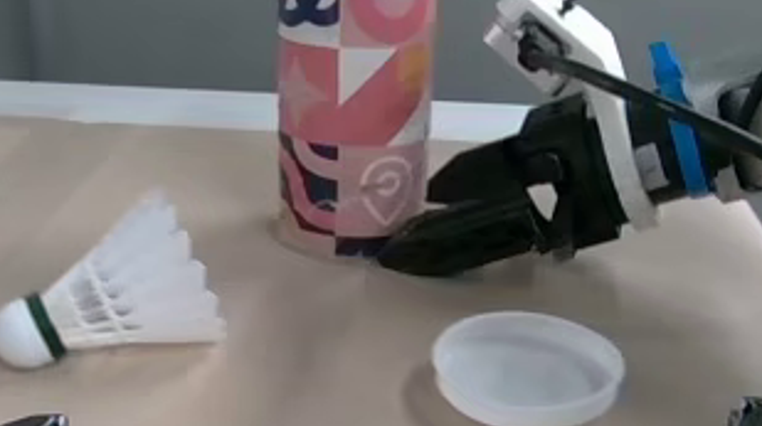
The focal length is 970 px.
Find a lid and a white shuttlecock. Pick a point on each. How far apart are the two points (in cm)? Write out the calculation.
Lid: at (519, 370), depth ≈ 35.7 cm
White shuttlecock: at (139, 289), depth ≈ 37.3 cm
Difference across the image ≈ 14.6 cm
Depth difference = 37.3 − 35.7 = 1.6 cm
Distance = √(difference across the image² + depth difference²) = √(14.6² + 1.6²) = 14.7 cm
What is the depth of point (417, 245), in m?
0.43
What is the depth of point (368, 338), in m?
0.38
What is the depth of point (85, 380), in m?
0.35
